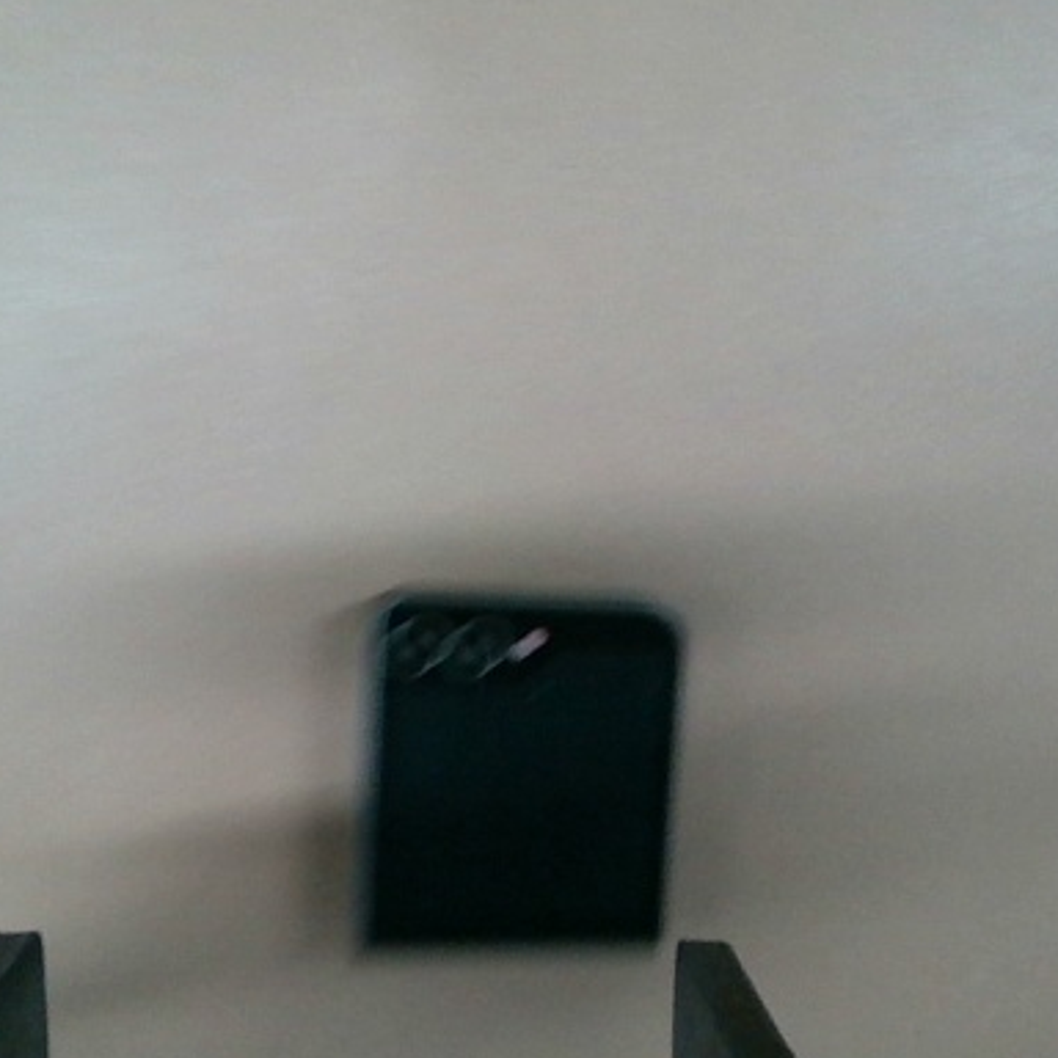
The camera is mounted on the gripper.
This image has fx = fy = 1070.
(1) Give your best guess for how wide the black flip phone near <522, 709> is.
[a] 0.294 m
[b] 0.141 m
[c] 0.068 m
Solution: c
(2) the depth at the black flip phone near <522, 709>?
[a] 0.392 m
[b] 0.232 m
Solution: b
